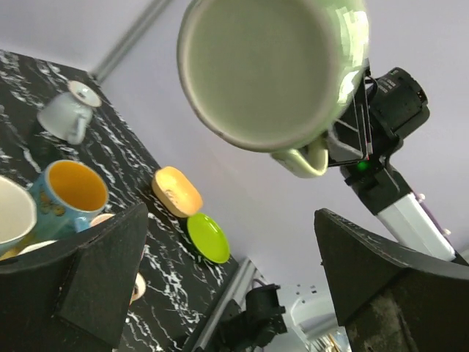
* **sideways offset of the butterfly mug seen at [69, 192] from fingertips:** 9 inches left
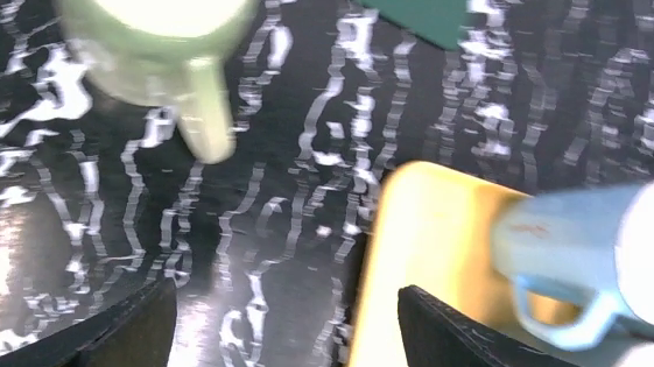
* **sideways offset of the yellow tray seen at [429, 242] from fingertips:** 4 inches right
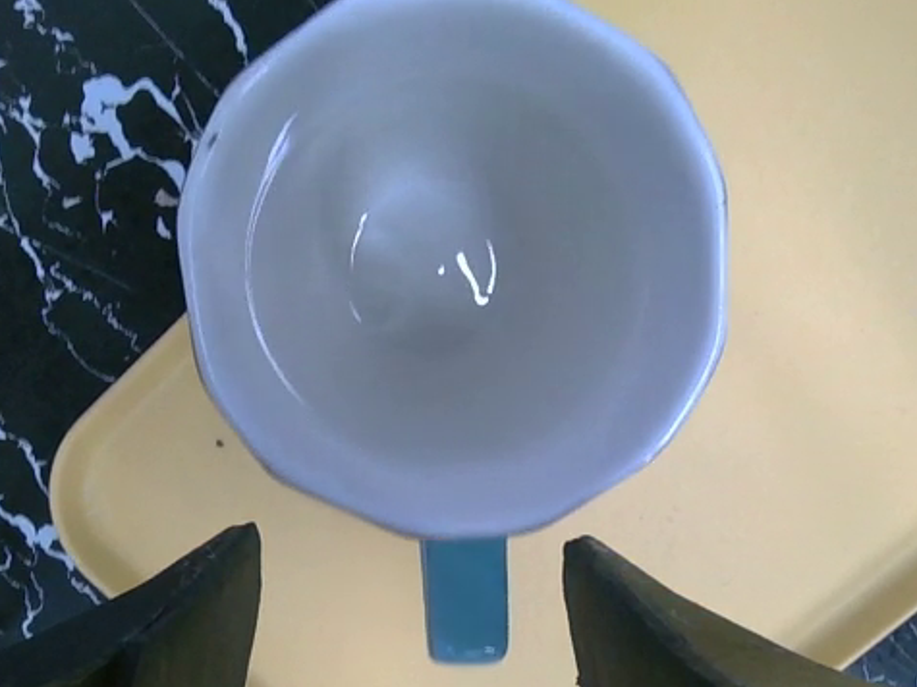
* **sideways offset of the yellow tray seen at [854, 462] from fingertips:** 5 inches right
